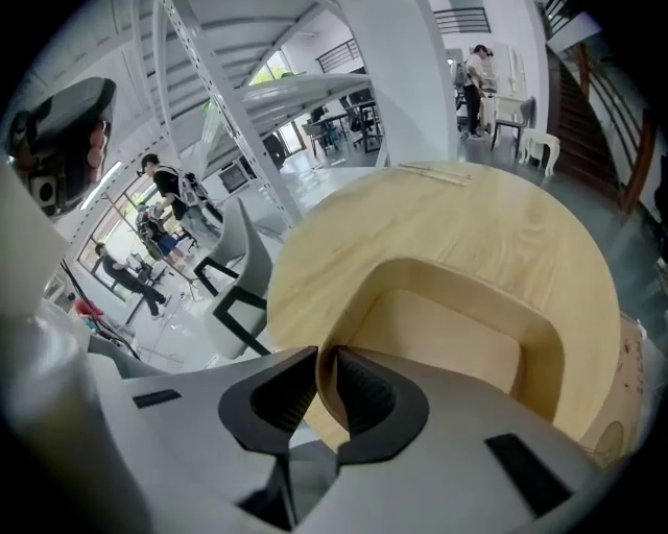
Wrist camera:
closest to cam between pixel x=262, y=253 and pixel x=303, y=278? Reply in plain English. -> Measured from the camera, the closer of pixel x=262, y=253 and pixel x=303, y=278 is pixel x=303, y=278.
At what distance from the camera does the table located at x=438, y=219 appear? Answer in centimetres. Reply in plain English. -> Relative to the camera, the table located at x=438, y=219 sits at a depth of 21.7 centimeters.
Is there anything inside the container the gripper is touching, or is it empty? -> It looks empty.
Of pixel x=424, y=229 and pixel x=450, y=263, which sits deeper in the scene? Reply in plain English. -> In this photo, of pixel x=424, y=229 and pixel x=450, y=263, the more distant one is pixel x=424, y=229.
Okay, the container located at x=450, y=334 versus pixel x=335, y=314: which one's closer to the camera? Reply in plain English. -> Between the container located at x=450, y=334 and pixel x=335, y=314, the one closer to the camera is the container located at x=450, y=334.
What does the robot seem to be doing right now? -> Gripping the rim of a container
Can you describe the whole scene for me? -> A black two-fingered gripper reaches over a round, light wood table in a bright indoor space with white walls and beams. Several people are standing in the background, along with chairs and more tables. A staircase with railings rises on the right side.
